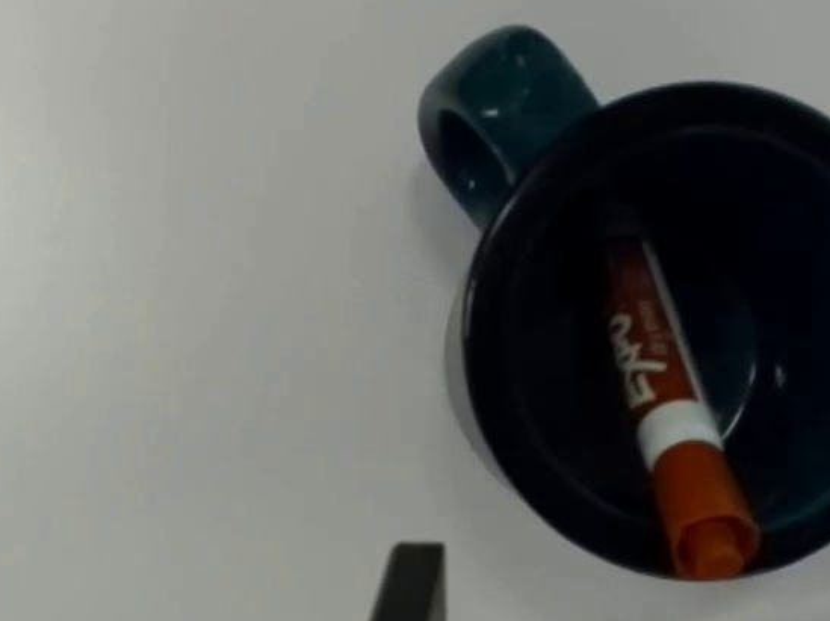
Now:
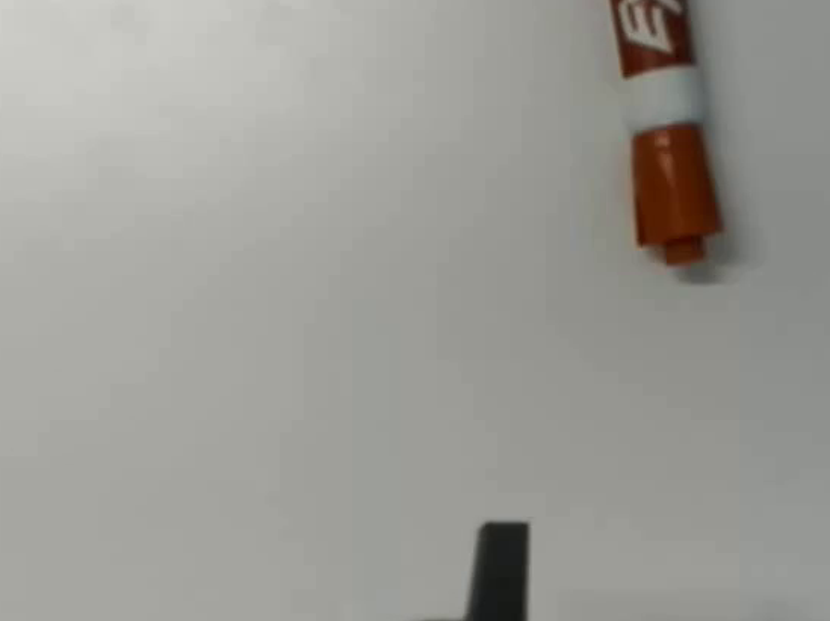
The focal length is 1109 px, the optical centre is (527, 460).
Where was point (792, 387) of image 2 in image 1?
out of view
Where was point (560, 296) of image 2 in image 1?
out of view
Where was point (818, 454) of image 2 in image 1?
out of view
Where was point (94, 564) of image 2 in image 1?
out of view
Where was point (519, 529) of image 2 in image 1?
on the gripper
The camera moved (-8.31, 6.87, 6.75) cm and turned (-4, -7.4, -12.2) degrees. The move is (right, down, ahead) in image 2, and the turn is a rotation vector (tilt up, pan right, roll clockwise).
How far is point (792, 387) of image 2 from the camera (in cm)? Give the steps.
Match in image 1: out of view, so can't triangulate
Estimated depth ≈ 25.3 cm
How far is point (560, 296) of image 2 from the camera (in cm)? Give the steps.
Match in image 1: out of view, so can't triangulate
Estimated depth ≈ 24.9 cm
